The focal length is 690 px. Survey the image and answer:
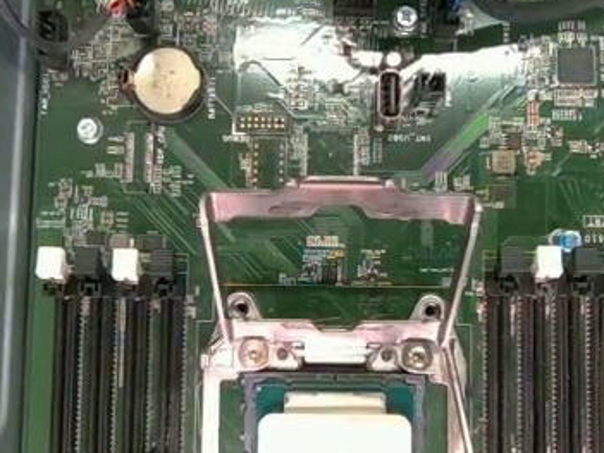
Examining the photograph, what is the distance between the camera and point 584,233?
20.0 cm

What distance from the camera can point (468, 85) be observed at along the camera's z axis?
0.669 ft

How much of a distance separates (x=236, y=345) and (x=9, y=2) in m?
0.12

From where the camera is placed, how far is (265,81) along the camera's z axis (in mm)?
205

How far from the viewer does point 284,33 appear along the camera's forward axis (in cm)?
20.6

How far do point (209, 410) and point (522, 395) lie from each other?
0.294 feet

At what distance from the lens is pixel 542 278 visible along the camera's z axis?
0.607 feet

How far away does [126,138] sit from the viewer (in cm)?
20.5

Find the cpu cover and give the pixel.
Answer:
[341,202]

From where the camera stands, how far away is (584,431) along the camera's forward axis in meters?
0.19

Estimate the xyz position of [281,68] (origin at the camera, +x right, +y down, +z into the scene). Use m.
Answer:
(-0.006, -0.048, 0.206)

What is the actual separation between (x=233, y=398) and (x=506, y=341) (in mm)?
80

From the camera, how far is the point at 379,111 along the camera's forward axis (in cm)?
19.2

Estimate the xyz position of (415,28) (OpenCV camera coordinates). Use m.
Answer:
(0.035, -0.060, 0.205)

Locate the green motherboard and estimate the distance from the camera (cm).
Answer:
(293, 105), 20.5 cm

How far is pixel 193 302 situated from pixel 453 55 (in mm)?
107
